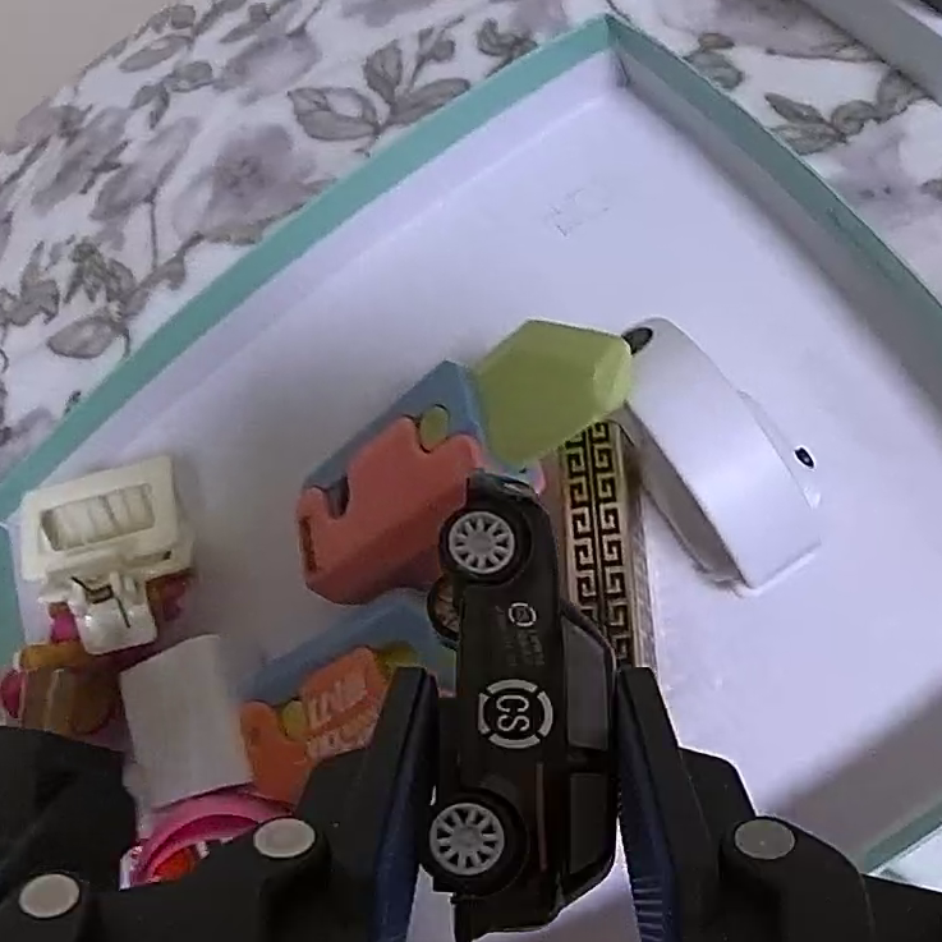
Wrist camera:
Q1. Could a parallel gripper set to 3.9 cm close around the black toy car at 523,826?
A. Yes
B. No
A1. A.

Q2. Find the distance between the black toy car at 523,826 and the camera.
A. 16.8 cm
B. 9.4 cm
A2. B.

